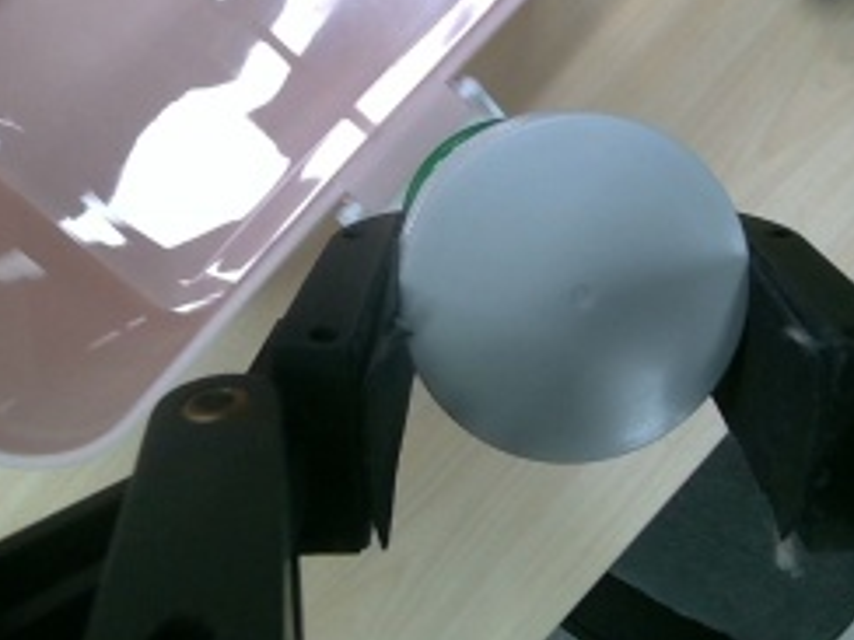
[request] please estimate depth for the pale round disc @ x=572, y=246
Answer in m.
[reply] 0.086
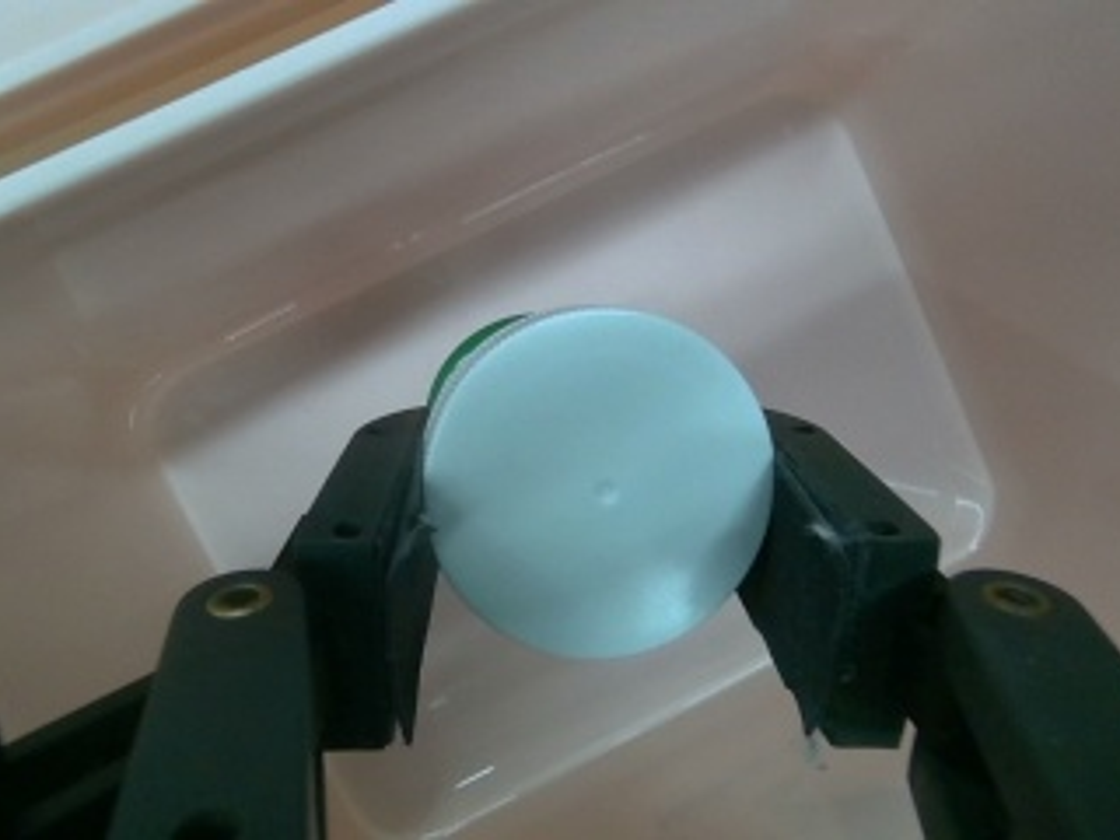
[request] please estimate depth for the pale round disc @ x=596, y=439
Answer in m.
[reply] 0.086
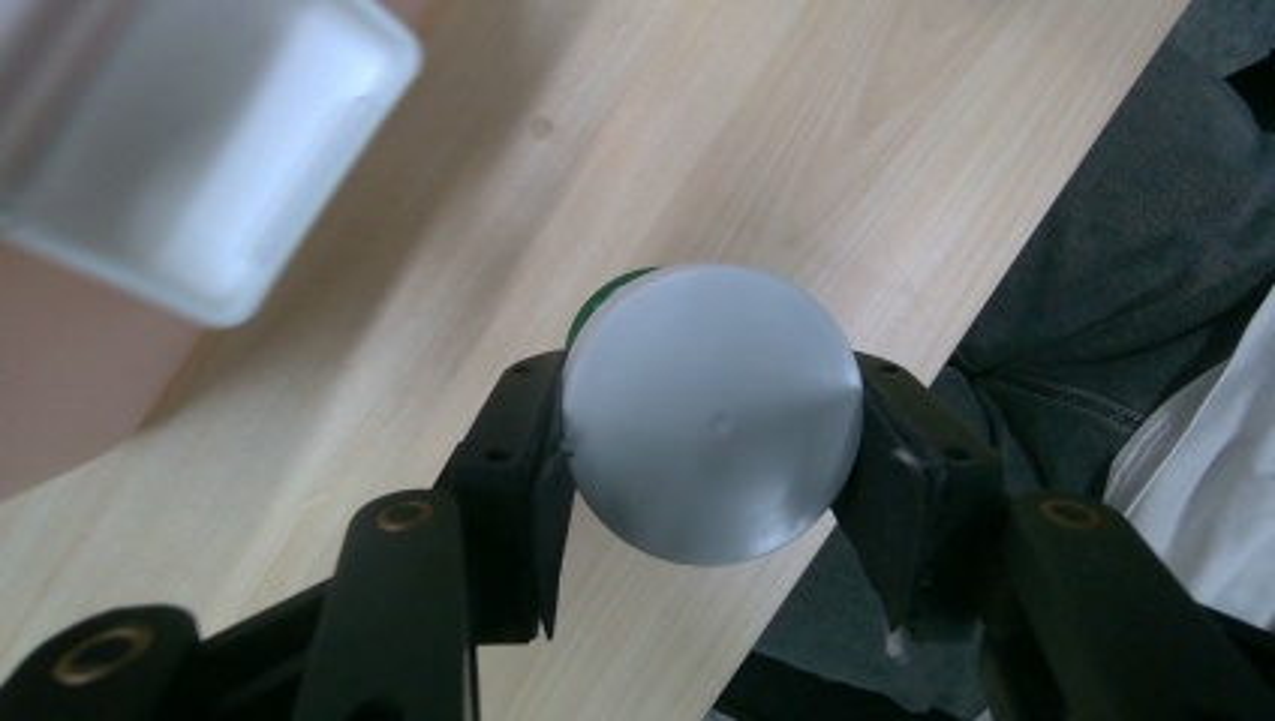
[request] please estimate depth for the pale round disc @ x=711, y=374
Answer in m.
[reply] 0.085
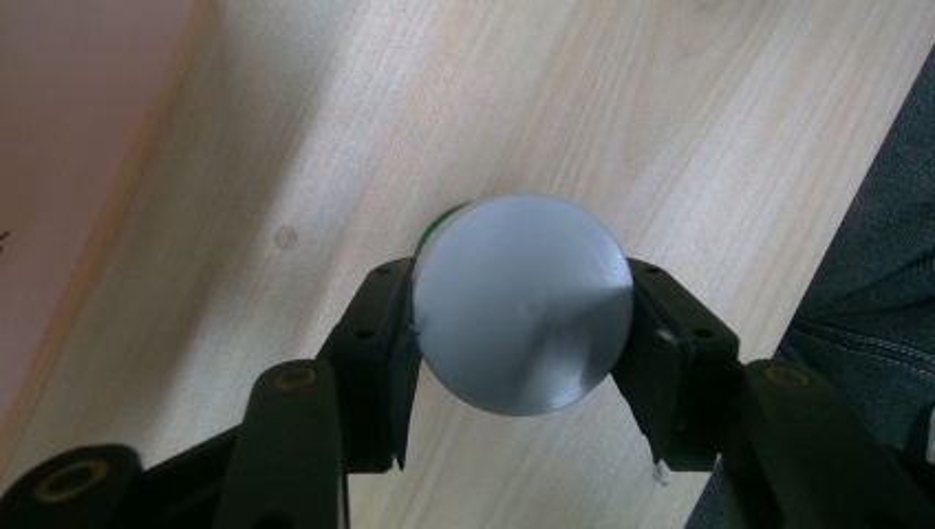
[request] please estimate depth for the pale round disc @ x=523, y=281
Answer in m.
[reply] 0.084
